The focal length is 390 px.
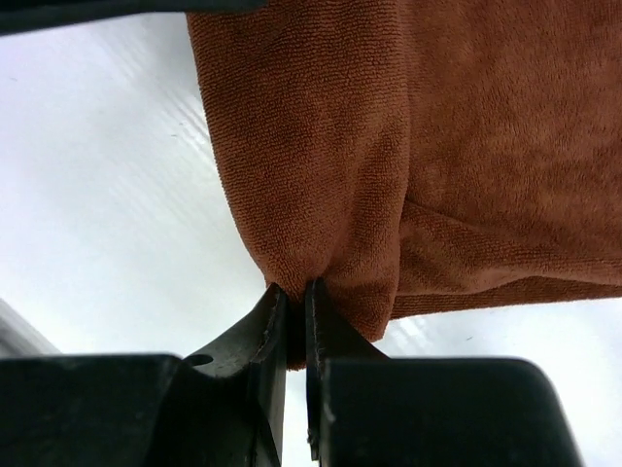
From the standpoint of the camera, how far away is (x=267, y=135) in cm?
12.2

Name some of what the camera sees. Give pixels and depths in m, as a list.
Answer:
- rust-brown towel (389,146): 0.134 m

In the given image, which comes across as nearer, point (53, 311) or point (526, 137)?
point (526, 137)

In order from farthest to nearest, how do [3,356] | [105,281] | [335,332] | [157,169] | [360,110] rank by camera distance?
[3,356]
[105,281]
[157,169]
[360,110]
[335,332]

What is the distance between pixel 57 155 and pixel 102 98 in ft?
0.130

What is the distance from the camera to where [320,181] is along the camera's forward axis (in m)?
0.128

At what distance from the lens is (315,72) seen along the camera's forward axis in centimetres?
12.0

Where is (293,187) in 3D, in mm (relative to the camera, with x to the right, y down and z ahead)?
(-6, -16, 126)

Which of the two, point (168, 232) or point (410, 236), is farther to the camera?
point (168, 232)

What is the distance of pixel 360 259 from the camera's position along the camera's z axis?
5.57 inches

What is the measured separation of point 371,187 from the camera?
0.451ft

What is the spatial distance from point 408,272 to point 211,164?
101 millimetres

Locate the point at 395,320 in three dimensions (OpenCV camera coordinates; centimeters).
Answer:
(4.0, 4.1, 18.7)

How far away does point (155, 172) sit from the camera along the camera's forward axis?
18.4 centimetres

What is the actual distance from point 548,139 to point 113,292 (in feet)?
0.722

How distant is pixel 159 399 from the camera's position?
3.2 cm

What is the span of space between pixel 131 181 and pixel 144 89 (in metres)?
0.044

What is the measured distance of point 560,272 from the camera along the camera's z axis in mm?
150
